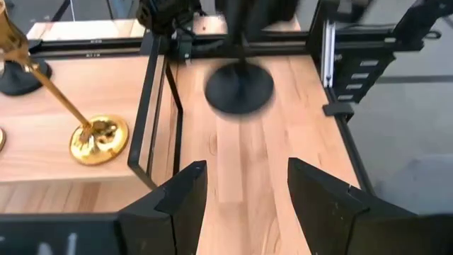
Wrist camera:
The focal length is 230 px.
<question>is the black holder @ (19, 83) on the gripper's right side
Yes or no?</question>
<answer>No.</answer>
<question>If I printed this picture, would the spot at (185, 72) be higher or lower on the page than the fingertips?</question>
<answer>In the picture, the spot at (185, 72) appears higher than the fingertips.</answer>
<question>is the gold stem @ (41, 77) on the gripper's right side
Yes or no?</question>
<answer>No.</answer>
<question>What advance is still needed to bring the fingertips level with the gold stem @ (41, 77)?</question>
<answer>Roughly 3.5 inches ahead of the tips.</answer>
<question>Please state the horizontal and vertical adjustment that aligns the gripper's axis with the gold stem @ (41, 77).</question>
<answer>Go 6.4 inches left and 1.3 inches up.</answer>
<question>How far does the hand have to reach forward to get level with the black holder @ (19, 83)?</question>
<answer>8.4 inches along the approach axis.</answer>
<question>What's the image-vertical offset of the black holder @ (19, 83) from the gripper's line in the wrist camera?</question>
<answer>I'd say 0.3 inches up.</answer>
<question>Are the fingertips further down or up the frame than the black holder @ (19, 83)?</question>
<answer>In the frame, the fingertips appear further down.</answer>
